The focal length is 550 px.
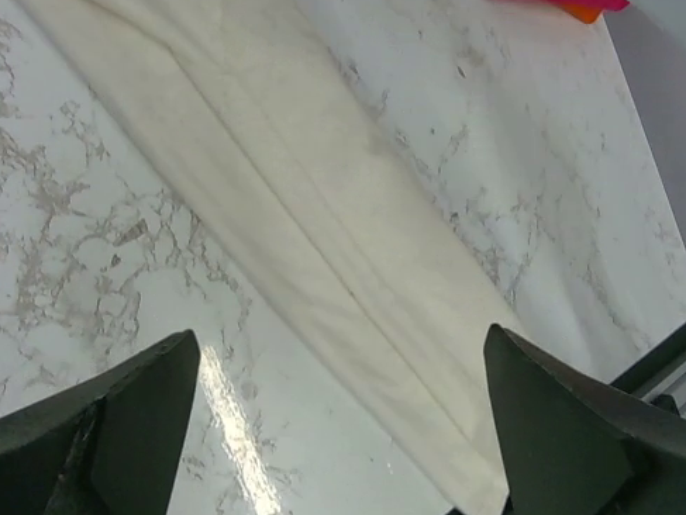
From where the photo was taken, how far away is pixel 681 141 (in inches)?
28.17

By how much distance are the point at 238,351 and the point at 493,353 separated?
0.277 metres

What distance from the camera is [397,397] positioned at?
0.448 metres

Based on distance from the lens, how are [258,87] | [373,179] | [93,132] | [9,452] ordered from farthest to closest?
[373,179] → [258,87] → [93,132] → [9,452]

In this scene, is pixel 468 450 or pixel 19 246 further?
pixel 468 450

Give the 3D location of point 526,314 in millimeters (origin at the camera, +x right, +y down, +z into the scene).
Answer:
(179, 56, 536)

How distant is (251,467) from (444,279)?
229 millimetres

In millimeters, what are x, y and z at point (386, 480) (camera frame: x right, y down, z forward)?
(35, 176, 430)

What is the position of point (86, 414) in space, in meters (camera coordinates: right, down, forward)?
(-0.041, 0.025, 0.088)

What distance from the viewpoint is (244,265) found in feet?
1.321

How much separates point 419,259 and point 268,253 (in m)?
0.139

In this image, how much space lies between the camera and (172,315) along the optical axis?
1.219 ft

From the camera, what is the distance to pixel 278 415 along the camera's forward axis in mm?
396

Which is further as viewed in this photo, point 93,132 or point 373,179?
point 373,179

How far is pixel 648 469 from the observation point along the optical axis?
0.220 ft

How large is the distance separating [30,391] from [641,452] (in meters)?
0.343

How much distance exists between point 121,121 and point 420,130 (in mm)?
258

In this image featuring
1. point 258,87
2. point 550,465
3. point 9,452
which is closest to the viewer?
point 9,452

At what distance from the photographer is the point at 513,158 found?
1.852ft

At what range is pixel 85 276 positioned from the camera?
13.76 inches

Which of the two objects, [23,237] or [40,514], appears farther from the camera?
[23,237]

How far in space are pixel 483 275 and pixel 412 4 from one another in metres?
0.266

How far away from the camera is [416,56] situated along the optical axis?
52.2 cm
